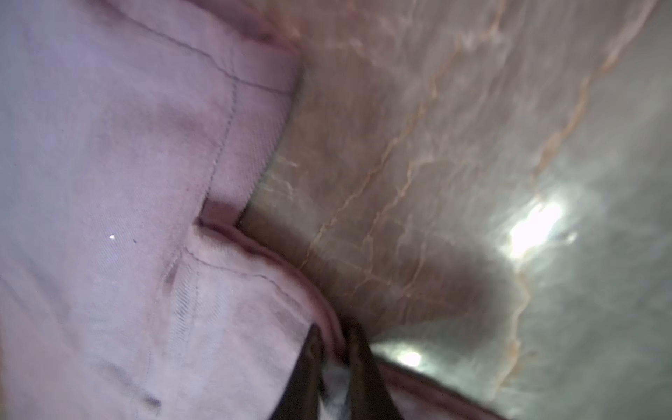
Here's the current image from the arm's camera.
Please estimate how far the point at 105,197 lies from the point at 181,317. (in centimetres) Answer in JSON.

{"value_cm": 6.8}

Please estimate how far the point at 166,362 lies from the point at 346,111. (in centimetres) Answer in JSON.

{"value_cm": 15.6}

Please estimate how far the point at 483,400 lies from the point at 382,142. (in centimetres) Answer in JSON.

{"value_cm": 9.0}

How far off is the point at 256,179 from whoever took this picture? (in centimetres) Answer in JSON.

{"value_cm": 9.5}

